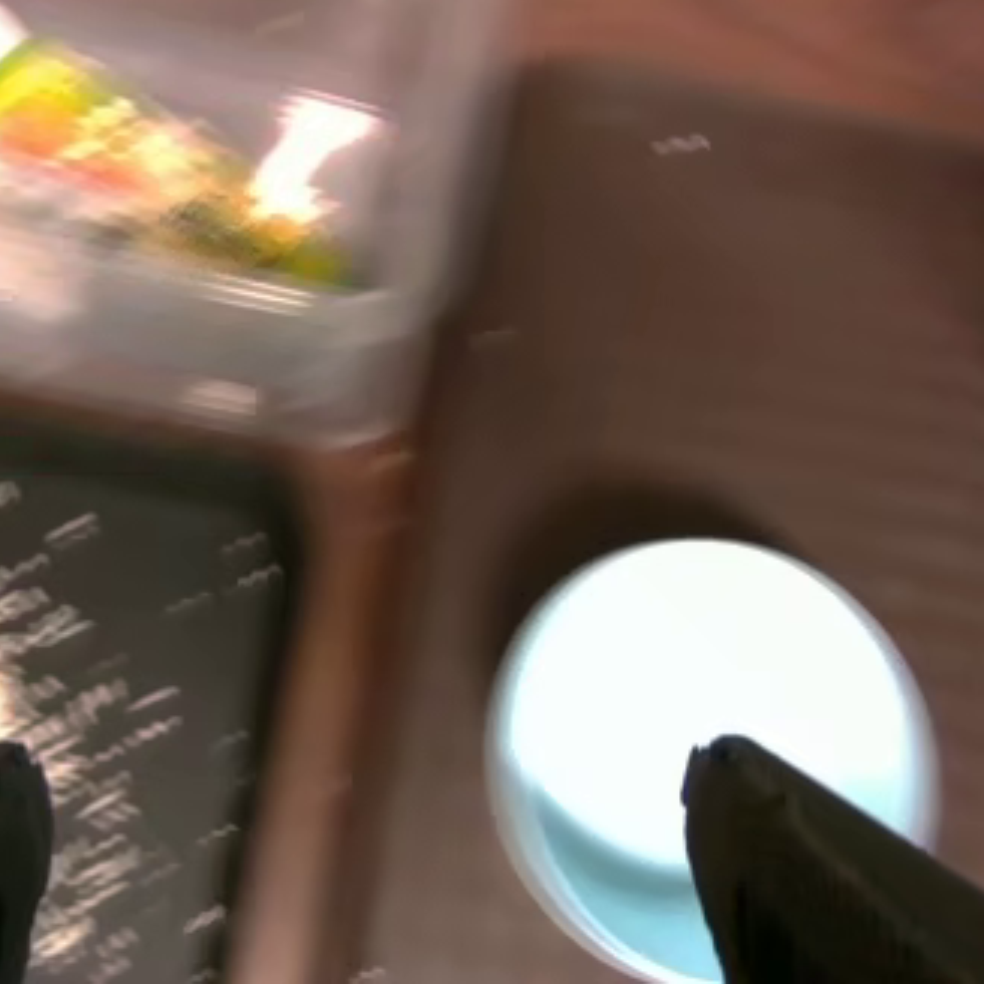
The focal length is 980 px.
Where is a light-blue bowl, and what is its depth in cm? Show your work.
Location: (696, 639)
Endpoints: (514, 860), (877, 629)
Apparent size = sqrt((877 - 514)**2 + (860 - 629)**2) = 430 px
Physical size ~ 13.5 cm
Distance from the camera = focal length * physical size / apparent size = 980 * 13.5 / 430 = 30.8 cm
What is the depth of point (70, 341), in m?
0.308
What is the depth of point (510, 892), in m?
0.298
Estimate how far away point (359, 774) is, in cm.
30.3
